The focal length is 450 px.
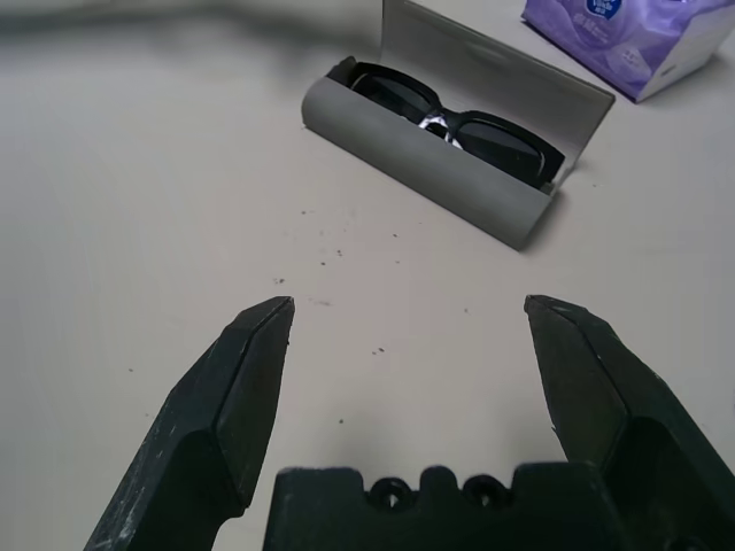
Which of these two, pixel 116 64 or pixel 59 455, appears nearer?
pixel 59 455

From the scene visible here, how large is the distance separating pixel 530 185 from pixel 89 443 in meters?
0.235

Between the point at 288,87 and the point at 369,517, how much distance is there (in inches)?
11.22

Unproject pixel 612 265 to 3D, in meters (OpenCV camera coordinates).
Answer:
(0.135, -0.005, 0.242)

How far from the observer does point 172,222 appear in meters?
0.228

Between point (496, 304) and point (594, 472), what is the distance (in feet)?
0.543

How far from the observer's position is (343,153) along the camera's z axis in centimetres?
26.7

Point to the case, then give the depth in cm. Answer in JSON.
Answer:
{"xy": [426, 172], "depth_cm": 25.0}

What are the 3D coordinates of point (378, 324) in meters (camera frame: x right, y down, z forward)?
(0.007, 0.023, 0.210)

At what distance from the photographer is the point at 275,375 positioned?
109 mm

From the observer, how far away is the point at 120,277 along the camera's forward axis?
8.24 inches

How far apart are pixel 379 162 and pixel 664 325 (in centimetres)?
17.2

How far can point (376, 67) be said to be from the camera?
0.277m

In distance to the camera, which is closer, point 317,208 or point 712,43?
point 317,208

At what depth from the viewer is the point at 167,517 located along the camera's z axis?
67mm

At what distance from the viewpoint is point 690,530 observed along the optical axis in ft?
0.219

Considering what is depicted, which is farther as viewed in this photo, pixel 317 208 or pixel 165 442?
pixel 317 208

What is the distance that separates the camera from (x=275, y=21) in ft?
1.084
